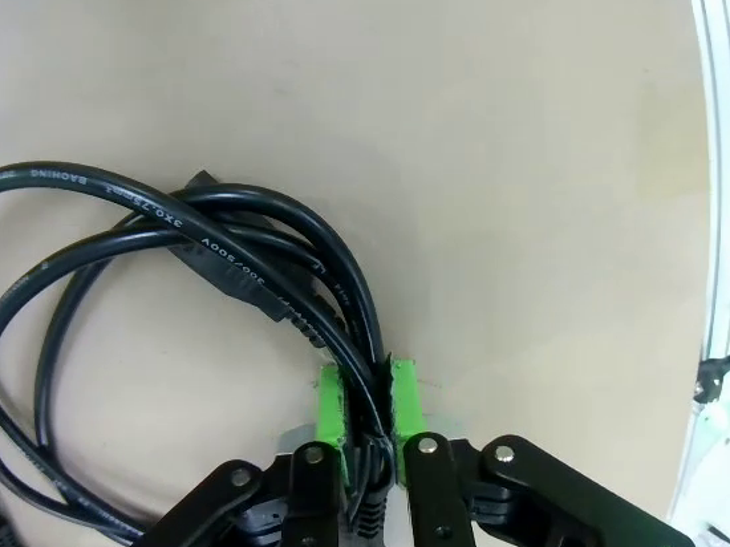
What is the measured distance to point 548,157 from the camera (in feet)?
0.48

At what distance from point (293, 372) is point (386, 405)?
0.109 feet

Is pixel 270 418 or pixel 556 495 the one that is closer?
pixel 556 495

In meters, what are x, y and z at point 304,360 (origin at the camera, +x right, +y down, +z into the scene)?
(-0.020, 0.028, 0.155)

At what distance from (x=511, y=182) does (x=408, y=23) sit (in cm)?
5.9

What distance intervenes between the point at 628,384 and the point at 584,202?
85 millimetres

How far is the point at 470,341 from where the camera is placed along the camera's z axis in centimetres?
16.1

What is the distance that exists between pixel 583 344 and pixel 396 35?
128 millimetres

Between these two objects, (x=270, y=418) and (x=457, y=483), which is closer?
(x=457, y=483)

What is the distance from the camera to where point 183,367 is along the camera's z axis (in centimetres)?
14.9

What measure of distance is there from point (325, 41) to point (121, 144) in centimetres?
6.6

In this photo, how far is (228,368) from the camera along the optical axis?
152 mm

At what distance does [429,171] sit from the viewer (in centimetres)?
14.2

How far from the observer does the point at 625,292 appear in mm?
165

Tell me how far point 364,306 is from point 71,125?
0.10m

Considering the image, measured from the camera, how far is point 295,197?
0.14 m

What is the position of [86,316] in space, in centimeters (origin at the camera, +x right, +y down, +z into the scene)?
(-9.1, 1.4, 14.0)

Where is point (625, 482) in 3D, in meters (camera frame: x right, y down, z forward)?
(0.130, 0.105, 0.201)

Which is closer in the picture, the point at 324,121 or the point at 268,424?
the point at 324,121

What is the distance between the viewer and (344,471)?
0.11 m

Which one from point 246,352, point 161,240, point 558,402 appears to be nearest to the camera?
point 161,240

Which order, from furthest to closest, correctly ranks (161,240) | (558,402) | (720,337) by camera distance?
(720,337), (558,402), (161,240)

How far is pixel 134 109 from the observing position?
12.4cm
